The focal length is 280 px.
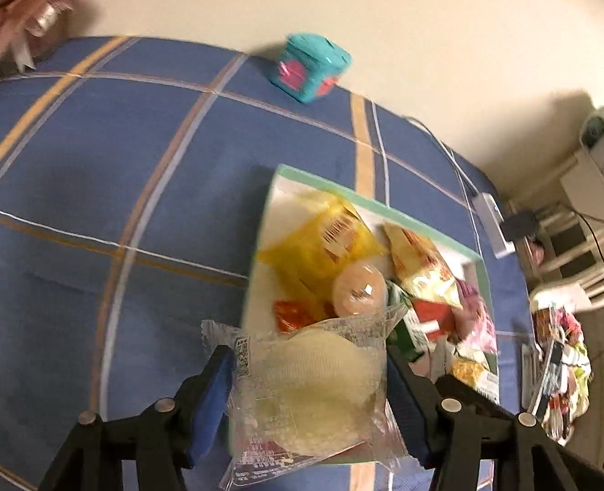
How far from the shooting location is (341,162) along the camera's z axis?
326mm

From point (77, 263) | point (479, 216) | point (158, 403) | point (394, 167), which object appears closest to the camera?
point (158, 403)

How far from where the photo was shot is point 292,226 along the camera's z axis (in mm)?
256

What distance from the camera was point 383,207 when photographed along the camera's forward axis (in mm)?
279

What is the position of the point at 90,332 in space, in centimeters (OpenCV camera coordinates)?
(-15.4, 5.7, 15.3)

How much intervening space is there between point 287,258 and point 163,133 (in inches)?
7.35

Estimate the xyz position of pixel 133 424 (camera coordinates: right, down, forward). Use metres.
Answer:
(-0.051, 0.052, 0.060)

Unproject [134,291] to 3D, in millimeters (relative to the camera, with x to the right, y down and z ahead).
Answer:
(-125, 31, 180)

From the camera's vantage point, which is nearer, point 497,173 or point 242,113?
point 242,113

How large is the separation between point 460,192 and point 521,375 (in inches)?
13.55

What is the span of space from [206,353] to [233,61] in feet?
1.288

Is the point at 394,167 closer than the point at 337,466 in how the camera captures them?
No

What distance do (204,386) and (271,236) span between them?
6.49 inches

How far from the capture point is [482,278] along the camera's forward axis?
1.034ft

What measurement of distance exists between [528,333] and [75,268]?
67.2cm

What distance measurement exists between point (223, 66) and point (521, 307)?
0.647 meters

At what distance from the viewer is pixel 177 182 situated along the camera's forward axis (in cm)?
23.1

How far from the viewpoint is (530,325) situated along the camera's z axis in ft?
1.330

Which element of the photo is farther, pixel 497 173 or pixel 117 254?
pixel 497 173

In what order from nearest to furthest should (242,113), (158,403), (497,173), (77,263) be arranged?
(158,403) < (77,263) < (242,113) < (497,173)

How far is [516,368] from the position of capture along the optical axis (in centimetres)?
33.4

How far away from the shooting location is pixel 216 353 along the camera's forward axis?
0.098 meters

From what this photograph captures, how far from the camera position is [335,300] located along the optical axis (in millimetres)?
200
